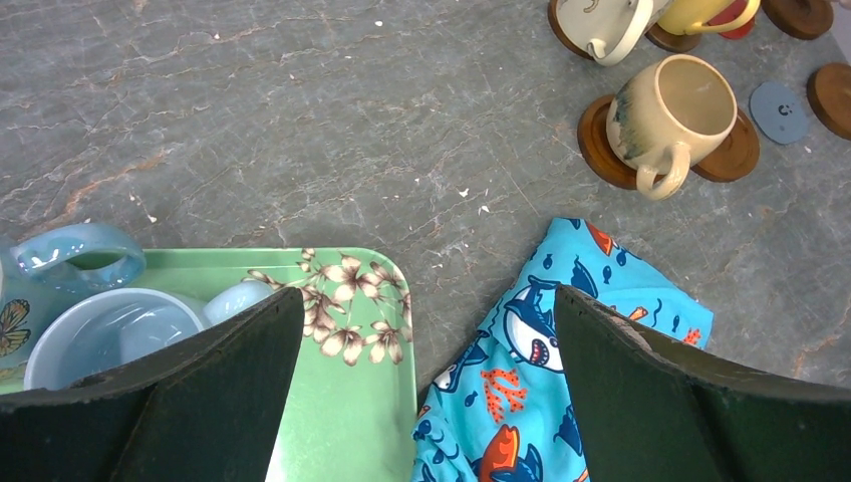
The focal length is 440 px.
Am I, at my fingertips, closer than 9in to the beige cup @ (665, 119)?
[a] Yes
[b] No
b
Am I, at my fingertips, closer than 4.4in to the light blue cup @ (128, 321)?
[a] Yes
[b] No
b
